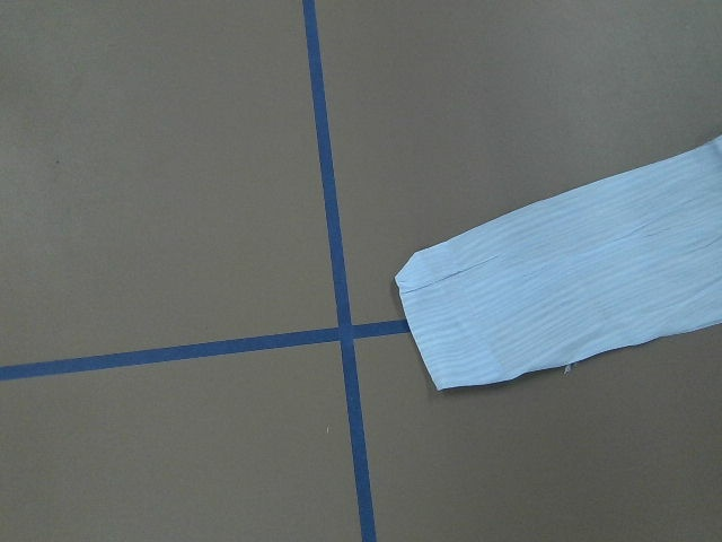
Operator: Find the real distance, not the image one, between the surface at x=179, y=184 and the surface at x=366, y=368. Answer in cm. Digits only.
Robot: 20.1
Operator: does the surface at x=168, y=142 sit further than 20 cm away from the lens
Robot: yes
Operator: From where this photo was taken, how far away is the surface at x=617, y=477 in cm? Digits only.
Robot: 37.1
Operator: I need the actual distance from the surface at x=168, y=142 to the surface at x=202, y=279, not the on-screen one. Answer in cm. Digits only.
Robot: 11.4
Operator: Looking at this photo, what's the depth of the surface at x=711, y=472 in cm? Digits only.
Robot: 37.2
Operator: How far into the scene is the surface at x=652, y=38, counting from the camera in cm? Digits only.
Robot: 43.7
